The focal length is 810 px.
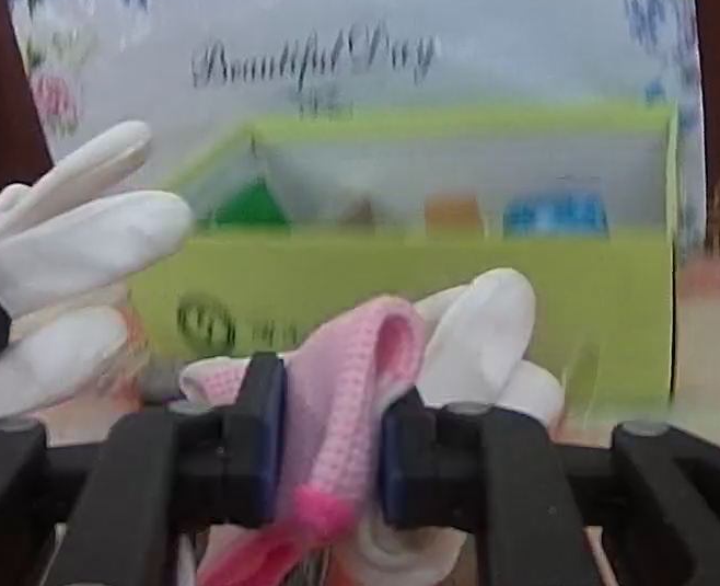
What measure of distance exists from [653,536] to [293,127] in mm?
467

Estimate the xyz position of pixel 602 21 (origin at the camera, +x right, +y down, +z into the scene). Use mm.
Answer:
(137, -148, 423)

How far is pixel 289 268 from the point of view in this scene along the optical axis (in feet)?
1.24

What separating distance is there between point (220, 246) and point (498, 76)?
196 millimetres

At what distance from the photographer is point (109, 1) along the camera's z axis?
529mm

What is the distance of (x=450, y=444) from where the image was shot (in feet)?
0.34

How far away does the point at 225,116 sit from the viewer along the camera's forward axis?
54.4 cm

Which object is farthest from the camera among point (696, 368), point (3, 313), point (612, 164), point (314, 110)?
point (314, 110)

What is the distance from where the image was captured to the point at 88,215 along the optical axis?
226 millimetres

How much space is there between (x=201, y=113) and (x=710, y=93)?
33.6 cm

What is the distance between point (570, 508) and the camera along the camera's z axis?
0.08 meters

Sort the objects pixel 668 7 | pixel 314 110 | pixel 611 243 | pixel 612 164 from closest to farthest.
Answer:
pixel 611 243 < pixel 668 7 < pixel 612 164 < pixel 314 110

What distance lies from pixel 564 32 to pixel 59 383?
34.7 centimetres

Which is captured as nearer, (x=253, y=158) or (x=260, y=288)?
(x=260, y=288)

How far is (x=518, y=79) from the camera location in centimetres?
45.7

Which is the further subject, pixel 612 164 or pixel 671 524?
pixel 612 164

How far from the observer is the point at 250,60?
514mm

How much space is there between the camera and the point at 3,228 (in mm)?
225

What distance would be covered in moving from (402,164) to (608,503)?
1.390 ft

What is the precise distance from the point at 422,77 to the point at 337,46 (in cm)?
5.7

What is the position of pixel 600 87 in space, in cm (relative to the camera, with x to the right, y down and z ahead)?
(13.9, -11.5, 44.2)

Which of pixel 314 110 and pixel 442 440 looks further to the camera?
pixel 314 110

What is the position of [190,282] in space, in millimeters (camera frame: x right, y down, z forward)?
(-85, -5, 406)
